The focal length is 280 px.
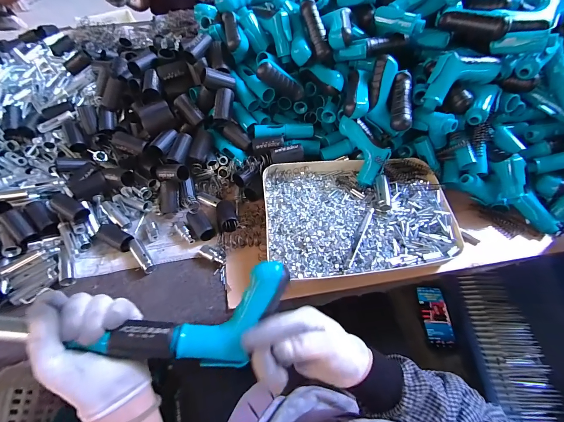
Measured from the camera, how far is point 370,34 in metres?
0.567

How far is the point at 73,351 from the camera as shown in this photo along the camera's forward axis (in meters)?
0.263

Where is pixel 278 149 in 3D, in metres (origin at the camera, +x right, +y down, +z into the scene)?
(-0.007, -0.115, 0.522)

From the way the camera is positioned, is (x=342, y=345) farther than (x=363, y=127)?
No

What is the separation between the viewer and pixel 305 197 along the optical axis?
520 mm

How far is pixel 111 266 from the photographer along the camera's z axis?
19.94 inches

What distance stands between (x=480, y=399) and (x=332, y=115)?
19.32 inches

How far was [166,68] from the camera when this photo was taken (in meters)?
0.580

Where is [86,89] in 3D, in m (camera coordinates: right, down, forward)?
(-0.473, -0.296, 0.672)

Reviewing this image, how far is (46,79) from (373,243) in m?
0.884

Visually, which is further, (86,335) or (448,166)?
(448,166)

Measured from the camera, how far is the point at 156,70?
578mm

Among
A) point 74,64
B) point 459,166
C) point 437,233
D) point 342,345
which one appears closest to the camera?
point 342,345

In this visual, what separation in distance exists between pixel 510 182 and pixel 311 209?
1.192 ft

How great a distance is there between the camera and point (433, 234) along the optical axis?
46.7cm

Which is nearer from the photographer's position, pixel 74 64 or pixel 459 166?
pixel 459 166

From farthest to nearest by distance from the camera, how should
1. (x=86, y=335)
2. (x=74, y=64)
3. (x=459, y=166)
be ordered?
(x=74, y=64) > (x=459, y=166) > (x=86, y=335)

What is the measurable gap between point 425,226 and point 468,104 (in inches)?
9.04

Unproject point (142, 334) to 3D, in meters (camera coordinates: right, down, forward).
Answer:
(-0.139, 0.123, 0.276)

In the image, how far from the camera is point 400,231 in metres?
0.475

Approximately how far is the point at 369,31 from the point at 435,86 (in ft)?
0.661

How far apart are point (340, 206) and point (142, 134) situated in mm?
444

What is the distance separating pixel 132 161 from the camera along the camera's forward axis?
0.566m
